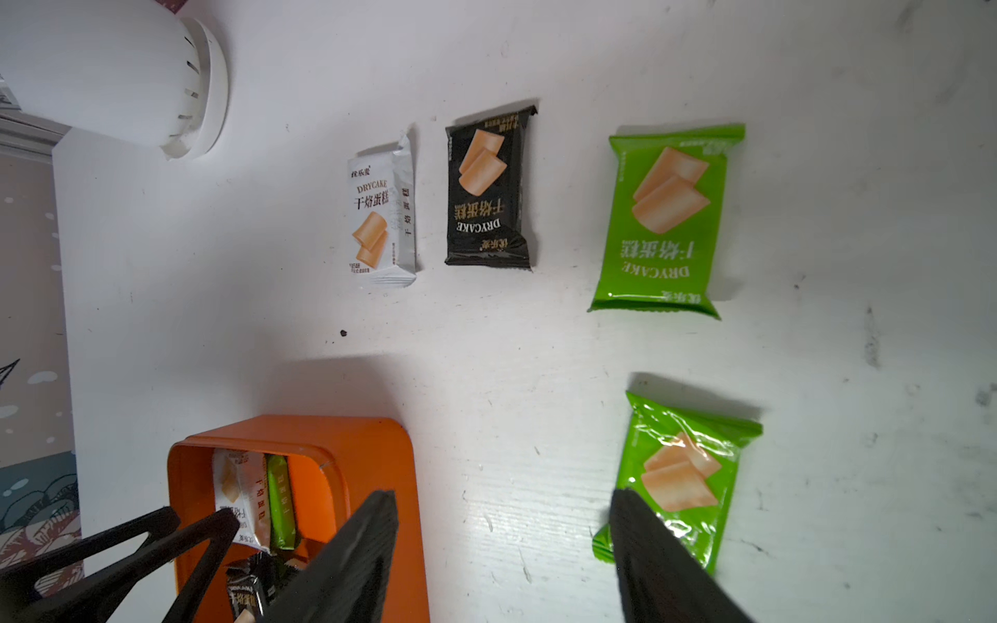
Prompt: Should a hand pushing the green packet seen at (683, 446) toward the gripper rest on its right side, camera's view?
Response: Yes

Prompt: Would an on-camera flash light the white packet seen at (382, 178) less strongly than the green packet seen at (683, 446)?
Response: Yes

Prompt: Measuring distance in pixels from the image's bottom edge, which of the white packet seen at (382, 178) or the green packet seen at (683, 446) is closer?
Response: The green packet

Prompt: If you crop this photo from the top edge downward, is the green packet seen at (683, 446) the last of the two to be cut away, compared with the white packet seen at (382, 178)?
Response: Yes

Prompt: Suppose the image were accidentally flipped horizontally. Would the black packet seen at (486, 241) then show up to the left or right of the green packet seen at (683, 446)?
Response: Right

Prompt: To place a caption next to the white packet seen at (382, 178) inside the gap between the white packet seen at (382, 178) and the gripper, should it sit to the left or right of the white packet seen at (382, 178)?
Response: Right

